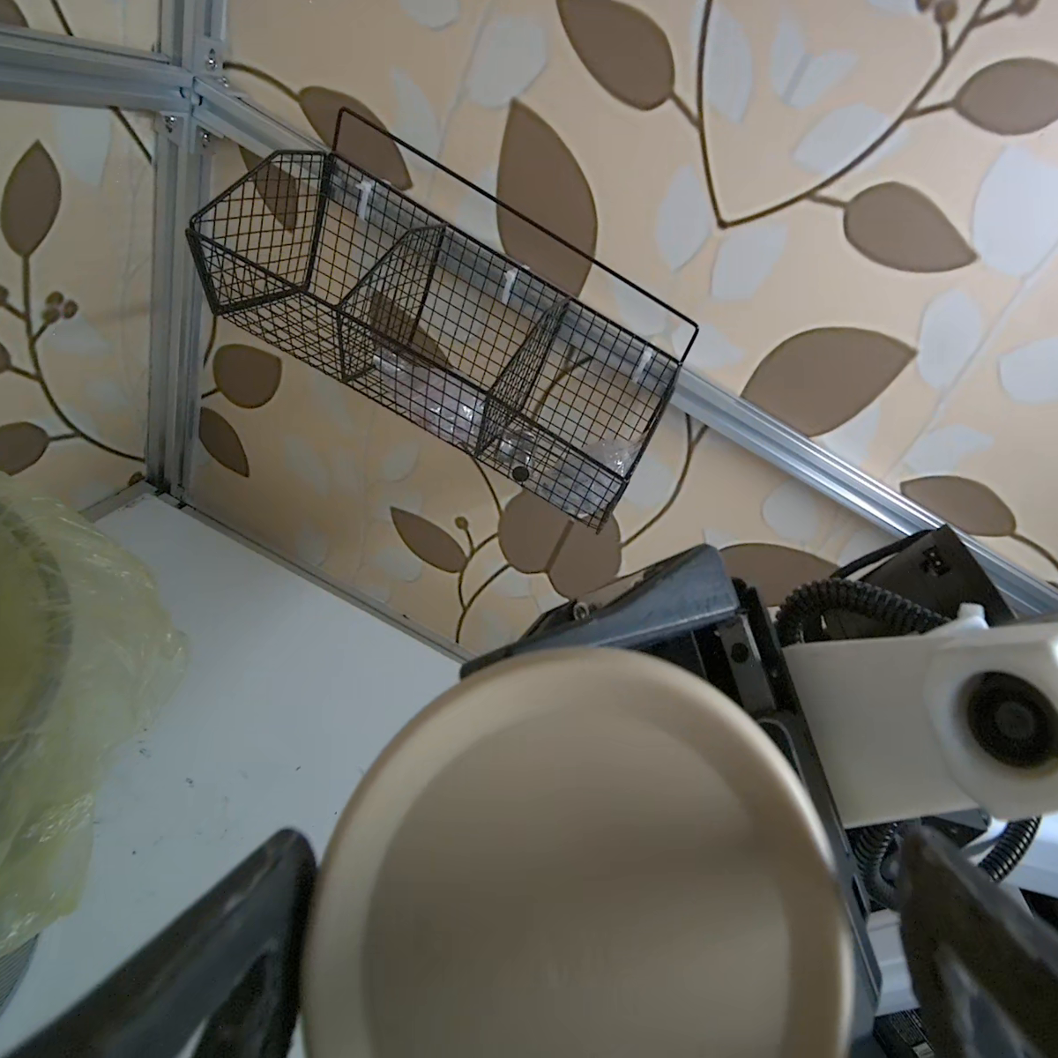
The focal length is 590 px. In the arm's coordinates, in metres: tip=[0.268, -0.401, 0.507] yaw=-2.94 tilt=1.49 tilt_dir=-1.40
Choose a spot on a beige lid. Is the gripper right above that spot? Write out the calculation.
Beige lid: pixel (580, 871)
Where the gripper would land: (609, 861)
Gap right in the image ~ -0.007 m
Gap up in the image ~ -0.007 m
Image right, in the arm's axes = (cos(yaw), sin(yaw)) = (cos(-2.94), sin(-2.94)) = (-0.980, -0.200)
Image up, in the arm's axes = (-sin(yaw), cos(yaw)) = (0.200, -0.980)
Move = gap right * image right + gap up * image up = -0.007 * (-0.980, -0.200) + (-0.007) * (0.200, -0.980) = (0.005, 0.008) m
Goal = tip + move = (0.268, -0.401) + (0.005, 0.008) = (0.273, -0.393) m
Distance to move = sqrt(0.005**2 + 0.008**2) = 0.009 m
Lined up (within 0.02 m)? 0.009 < 0.02, so yes
